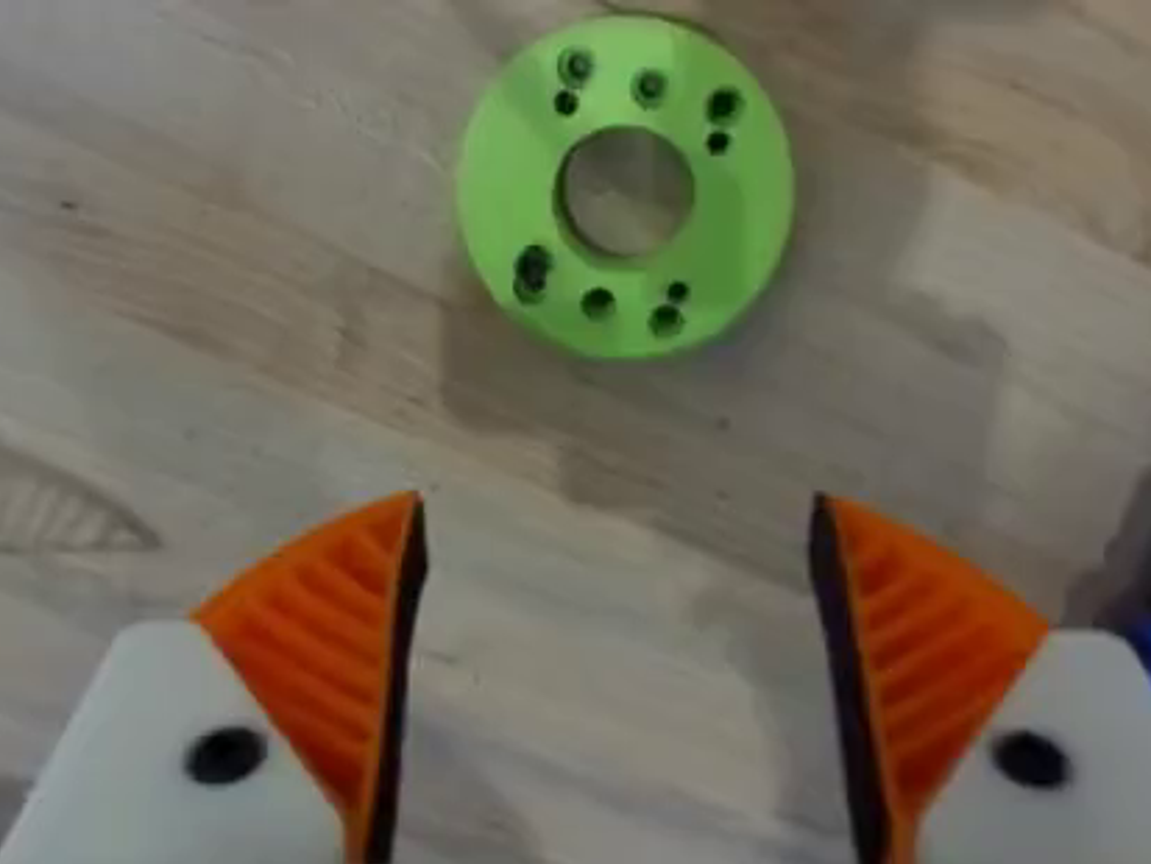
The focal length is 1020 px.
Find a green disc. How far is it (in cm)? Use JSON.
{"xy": [622, 71], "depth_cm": 25.4}
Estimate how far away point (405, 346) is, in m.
0.305
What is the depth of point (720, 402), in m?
0.311
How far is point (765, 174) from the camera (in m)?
0.263
